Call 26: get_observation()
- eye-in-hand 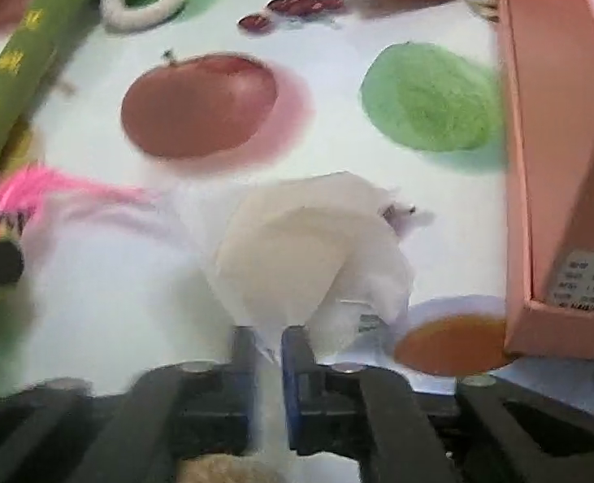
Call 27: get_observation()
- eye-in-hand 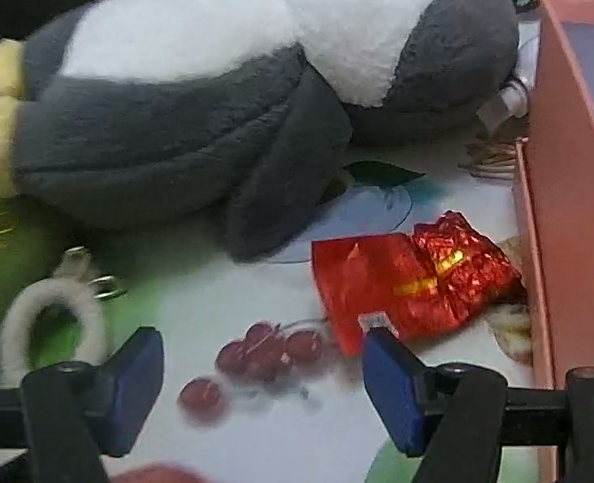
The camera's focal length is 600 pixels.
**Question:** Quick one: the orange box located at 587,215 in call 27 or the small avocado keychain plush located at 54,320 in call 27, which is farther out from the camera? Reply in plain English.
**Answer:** Of the pair the small avocado keychain plush located at 54,320 in call 27 and the orange box located at 587,215 in call 27, the one farther out is the small avocado keychain plush.

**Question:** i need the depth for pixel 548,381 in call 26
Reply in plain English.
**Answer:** The distance between the lens and pixel 548,381 in call 26 is 19.9 cm.

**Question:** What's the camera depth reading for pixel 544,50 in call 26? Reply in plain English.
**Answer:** From the lens, pixel 544,50 in call 26 is about 19.5 cm away.

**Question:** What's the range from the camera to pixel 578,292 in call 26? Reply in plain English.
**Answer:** Pixel 578,292 in call 26 is at a depth of 17.2 cm.

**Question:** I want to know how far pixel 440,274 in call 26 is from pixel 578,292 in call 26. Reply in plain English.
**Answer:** distance from pixel 440,274 in call 26 to pixel 578,292 in call 26 is roughly 6.7 cm

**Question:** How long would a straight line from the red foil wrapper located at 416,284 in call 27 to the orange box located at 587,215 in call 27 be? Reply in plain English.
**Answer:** Straight-line distance, the red foil wrapper located at 416,284 in call 27 to the orange box located at 587,215 in call 27: 10.0 cm.

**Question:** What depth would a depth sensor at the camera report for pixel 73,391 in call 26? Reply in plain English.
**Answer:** Pixel 73,391 in call 26 appears at a camera distance of 8.8 cm.

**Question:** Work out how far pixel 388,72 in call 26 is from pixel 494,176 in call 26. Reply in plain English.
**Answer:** In the real scene, pixel 388,72 in call 26 and pixel 494,176 in call 26 are separated by 8.8 cm, point to point.

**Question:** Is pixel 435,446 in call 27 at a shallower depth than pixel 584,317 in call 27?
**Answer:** yep

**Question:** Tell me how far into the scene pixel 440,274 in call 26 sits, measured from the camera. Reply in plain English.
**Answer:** The camera sees pixel 440,274 in call 26 at a depth of 23.1 cm.

